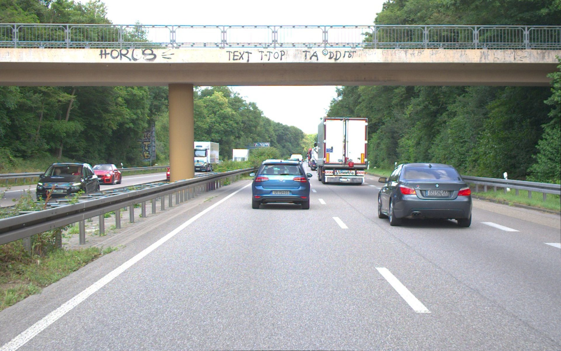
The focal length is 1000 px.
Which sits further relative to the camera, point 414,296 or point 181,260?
point 181,260

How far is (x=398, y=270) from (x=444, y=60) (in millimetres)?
28597

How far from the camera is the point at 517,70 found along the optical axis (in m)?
43.2

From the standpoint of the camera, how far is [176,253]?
1577 centimetres

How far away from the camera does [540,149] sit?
4871cm

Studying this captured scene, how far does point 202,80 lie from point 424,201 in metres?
23.2

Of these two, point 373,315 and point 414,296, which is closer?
point 373,315

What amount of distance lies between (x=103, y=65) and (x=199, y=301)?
32.5 m

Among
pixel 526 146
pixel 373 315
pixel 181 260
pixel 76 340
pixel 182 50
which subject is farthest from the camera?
pixel 526 146

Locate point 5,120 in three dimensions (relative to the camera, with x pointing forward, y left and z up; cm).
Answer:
(7312, 1997, 374)

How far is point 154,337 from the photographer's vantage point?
8.44 metres

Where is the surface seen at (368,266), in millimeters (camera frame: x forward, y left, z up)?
(14497, -1304, -1354)

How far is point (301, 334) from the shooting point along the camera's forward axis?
8668 millimetres

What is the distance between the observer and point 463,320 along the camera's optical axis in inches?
377

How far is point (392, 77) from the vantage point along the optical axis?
43.4m

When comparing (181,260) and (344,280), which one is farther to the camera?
(181,260)

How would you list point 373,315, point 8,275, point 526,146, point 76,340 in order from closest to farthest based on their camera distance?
point 76,340
point 373,315
point 8,275
point 526,146

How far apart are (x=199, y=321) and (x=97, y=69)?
34351 millimetres

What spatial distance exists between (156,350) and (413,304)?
3.60m

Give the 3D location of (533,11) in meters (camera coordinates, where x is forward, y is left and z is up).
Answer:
(48.98, -12.47, 7.81)

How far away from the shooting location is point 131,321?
9.24 meters

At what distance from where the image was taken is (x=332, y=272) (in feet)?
44.1

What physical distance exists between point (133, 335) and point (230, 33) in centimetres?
3345
